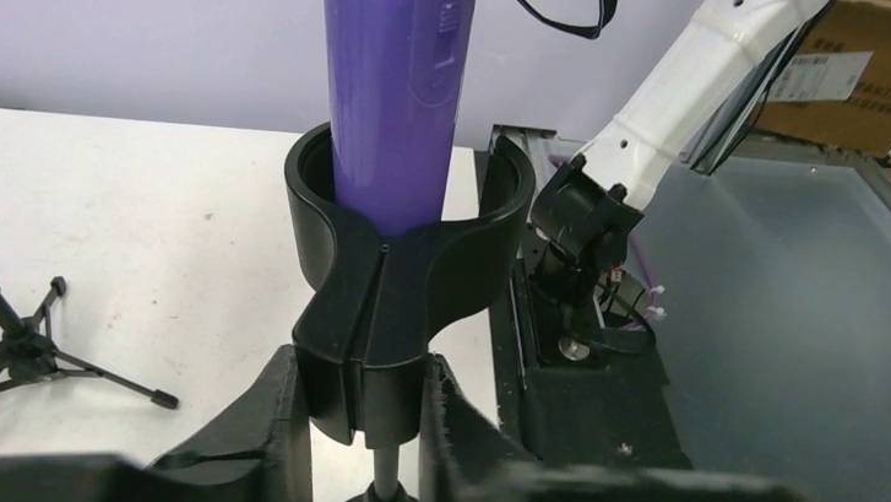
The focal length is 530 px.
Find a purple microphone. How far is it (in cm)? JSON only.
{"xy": [397, 39], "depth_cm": 10.9}
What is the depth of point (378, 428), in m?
0.120
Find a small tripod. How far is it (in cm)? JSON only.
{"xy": [26, 352], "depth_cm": 41.5}
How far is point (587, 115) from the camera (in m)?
0.750
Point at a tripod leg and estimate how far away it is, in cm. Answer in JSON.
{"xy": [163, 399], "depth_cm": 44.8}
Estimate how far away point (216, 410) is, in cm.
46.1
